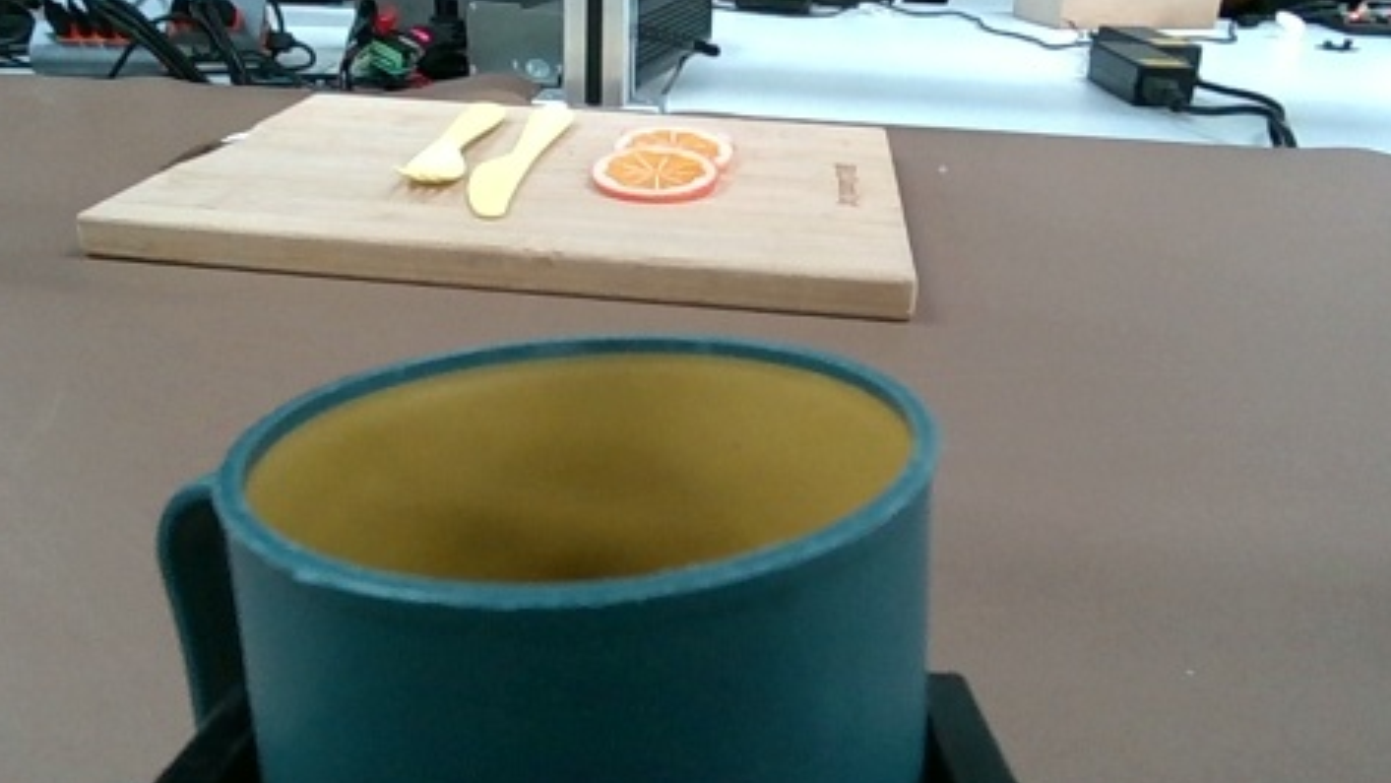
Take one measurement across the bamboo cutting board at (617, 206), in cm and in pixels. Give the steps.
Physical span: about 32.9 cm
Opposite edges: (148, 177), (906, 224)
Span in the image = sqrt((906 - 148)^2 + (224 - 177)^2) = 759 px
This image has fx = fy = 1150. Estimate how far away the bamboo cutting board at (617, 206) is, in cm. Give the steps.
Depth = focal length * physical span / span in the image = 1150 * 32.9 / 759 = 49.8 cm
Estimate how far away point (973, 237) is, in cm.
51.7
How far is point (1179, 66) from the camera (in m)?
0.831
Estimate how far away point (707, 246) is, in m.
0.442
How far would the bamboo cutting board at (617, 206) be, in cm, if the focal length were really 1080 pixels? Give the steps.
Depth = focal length * physical span / span in the image = 1080 * 32.9 / 759 = 46.8 cm
